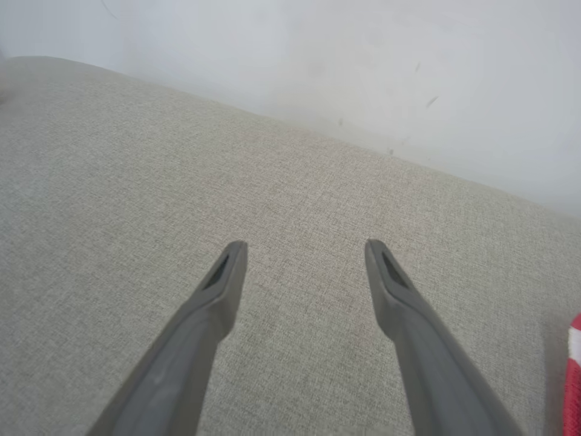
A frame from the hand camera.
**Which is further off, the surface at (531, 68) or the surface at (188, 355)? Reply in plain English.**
Measured from the camera, the farther of the surface at (531, 68) and the surface at (188, 355) is the surface at (531, 68).

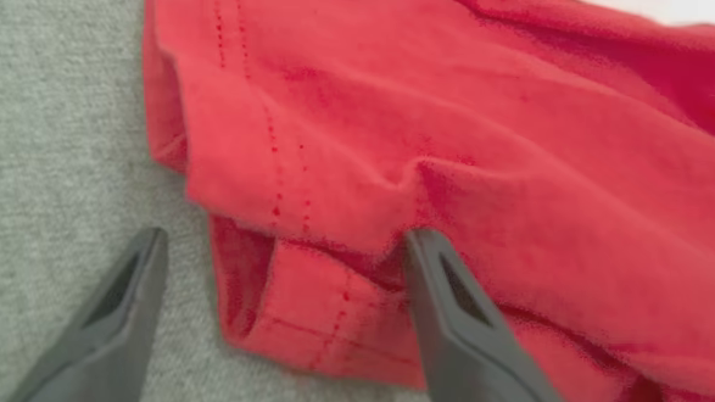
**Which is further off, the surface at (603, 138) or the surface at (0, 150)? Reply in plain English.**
Measured from the camera, the farther of the surface at (603, 138) and the surface at (0, 150) is the surface at (603, 138).

